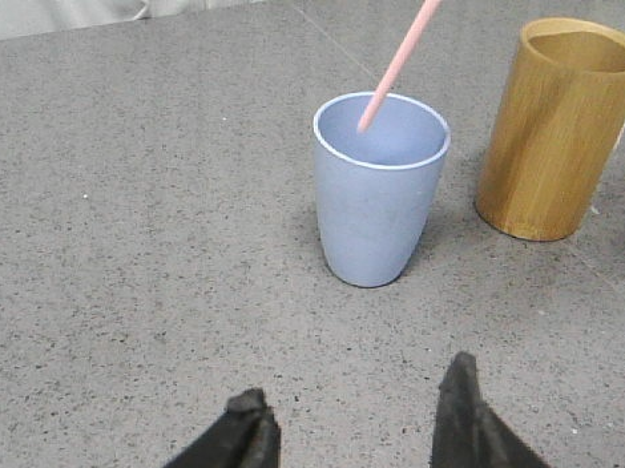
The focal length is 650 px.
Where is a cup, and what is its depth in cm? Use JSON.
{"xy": [378, 173], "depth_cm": 34.4}
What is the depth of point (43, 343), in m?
0.375
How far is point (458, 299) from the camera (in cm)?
43.0
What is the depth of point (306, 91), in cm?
59.8
